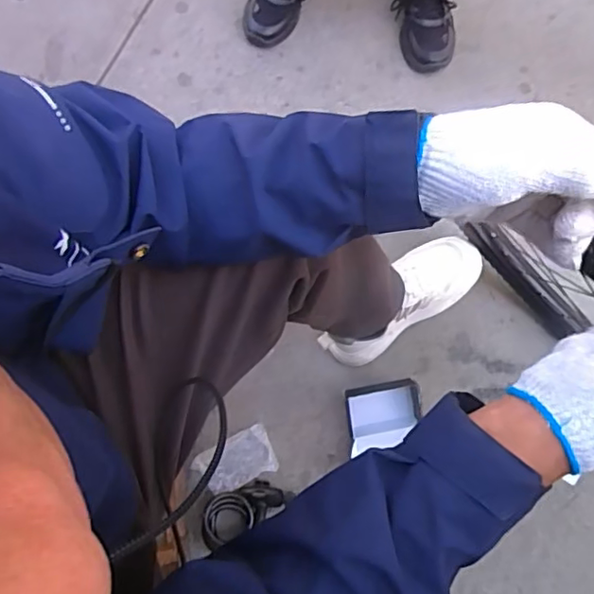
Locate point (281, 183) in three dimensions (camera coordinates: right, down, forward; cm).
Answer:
(-1.1, -8.0, 40.6)

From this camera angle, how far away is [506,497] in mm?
333

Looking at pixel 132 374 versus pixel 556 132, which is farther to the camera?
pixel 132 374

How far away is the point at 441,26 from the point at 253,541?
40.83 inches

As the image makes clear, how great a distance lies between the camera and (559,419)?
0.326 m

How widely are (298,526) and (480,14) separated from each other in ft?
3.754

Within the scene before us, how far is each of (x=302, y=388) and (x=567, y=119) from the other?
68.8cm

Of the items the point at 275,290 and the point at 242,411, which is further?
the point at 242,411

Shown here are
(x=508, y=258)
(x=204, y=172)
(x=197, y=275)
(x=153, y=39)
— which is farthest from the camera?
(x=153, y=39)

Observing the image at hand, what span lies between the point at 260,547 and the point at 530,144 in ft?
1.045

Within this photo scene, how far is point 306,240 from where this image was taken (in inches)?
16.77

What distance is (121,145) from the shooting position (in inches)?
15.69

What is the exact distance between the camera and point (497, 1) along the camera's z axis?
1.188 meters

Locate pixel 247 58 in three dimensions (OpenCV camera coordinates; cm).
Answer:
(-9.9, -47.7, 115.2)

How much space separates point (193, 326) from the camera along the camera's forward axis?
522 millimetres

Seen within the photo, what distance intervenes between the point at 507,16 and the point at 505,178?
1.034 m

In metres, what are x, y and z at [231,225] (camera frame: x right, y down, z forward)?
(-0.048, -0.052, 0.420)

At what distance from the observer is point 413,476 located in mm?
367

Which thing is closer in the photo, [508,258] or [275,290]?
[275,290]

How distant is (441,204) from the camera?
0.387 meters

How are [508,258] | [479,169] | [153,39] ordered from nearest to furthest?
[479,169] < [508,258] < [153,39]

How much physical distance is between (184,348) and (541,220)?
1.043 feet

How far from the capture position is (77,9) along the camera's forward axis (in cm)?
116.8
